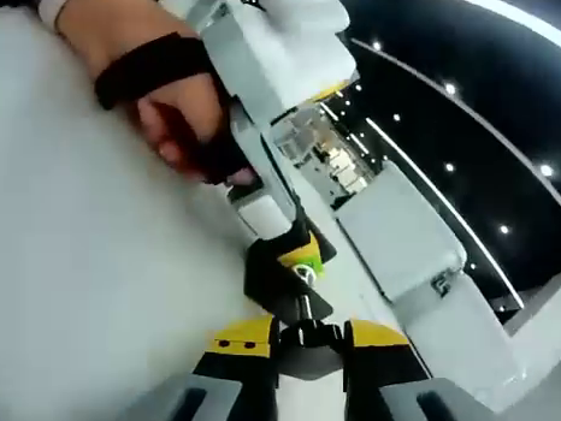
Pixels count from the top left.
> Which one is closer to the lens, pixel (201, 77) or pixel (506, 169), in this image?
pixel (201, 77)
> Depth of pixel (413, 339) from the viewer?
59.0 cm
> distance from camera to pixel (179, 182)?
15.8 cm
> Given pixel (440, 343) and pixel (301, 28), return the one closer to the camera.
pixel (301, 28)
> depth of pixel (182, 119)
13.5 cm
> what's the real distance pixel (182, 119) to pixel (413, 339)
76.2 cm
